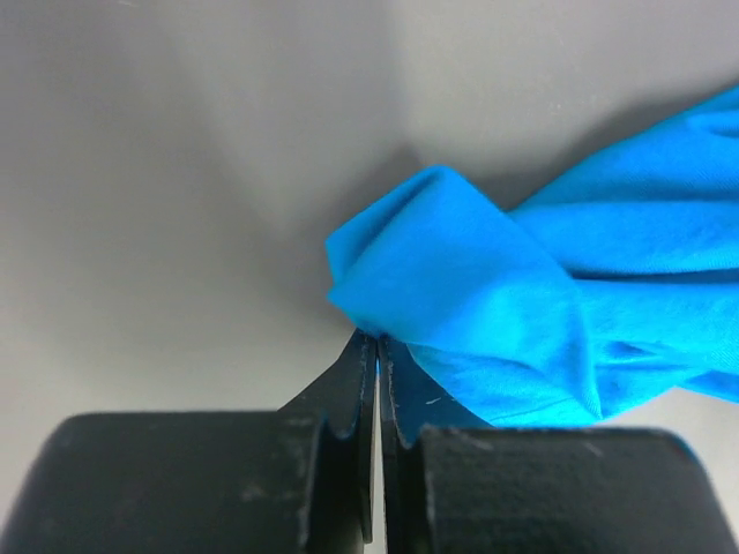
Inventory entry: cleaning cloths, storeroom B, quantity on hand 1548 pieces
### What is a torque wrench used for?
It is used to tighten a bolt or nut to a specific torque.

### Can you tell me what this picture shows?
A dark gripper has its fingertips at the edge of a bright blue piece of fabric against a plain grey surface.

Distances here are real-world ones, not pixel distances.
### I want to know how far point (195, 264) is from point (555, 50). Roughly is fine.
They're about 5 inches apart.

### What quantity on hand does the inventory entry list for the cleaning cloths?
1548 pieces

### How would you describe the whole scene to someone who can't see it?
Two dark gripper fingers come up from the bottom of the view and meet at a folded, bright blue cloth. The cloth stretches off to the right in loose folds. Behind it is a plain greyish surface with soft shadows.

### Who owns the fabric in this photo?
Can't tell from the photo.

